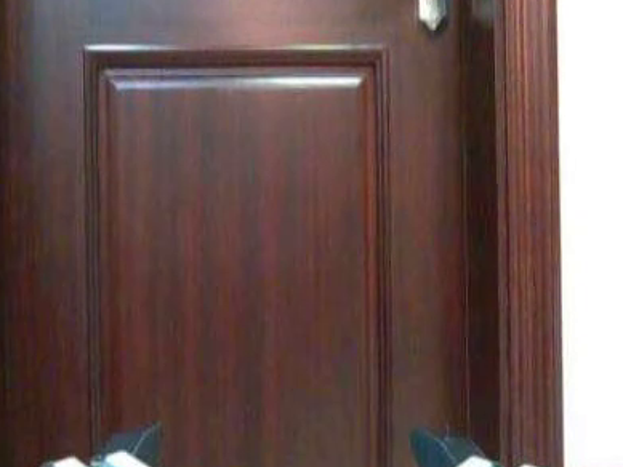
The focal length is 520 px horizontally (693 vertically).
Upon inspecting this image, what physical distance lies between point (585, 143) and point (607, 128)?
3.6 cm

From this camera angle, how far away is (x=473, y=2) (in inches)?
31.60

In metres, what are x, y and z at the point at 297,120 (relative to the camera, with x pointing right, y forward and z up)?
(-0.024, 0.798, 0.127)

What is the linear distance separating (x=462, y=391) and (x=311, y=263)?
0.881ft

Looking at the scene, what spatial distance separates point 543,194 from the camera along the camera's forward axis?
27.98 inches

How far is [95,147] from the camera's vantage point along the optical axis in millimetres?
745

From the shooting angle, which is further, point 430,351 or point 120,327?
point 430,351

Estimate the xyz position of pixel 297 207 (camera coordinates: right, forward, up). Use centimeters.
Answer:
(-2.4, 79.1, 2.9)

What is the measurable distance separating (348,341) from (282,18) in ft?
1.249

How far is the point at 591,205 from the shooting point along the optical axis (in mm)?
748

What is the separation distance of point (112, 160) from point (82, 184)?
5.1 centimetres

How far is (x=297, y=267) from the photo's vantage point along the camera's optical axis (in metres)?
0.786

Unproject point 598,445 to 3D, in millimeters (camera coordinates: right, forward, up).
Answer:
(384, 729, -216)

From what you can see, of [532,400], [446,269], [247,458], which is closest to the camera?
[532,400]

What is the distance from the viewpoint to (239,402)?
2.502ft

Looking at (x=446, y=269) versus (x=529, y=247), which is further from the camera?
(x=446, y=269)

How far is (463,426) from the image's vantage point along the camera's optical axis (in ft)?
2.629

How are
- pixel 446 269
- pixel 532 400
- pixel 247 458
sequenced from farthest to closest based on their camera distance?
1. pixel 446 269
2. pixel 247 458
3. pixel 532 400

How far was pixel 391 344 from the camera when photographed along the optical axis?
2.626ft

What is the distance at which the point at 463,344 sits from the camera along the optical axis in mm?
806

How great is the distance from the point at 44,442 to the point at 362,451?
470 mm

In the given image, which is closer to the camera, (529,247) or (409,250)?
(529,247)

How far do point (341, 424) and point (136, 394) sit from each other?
0.308m
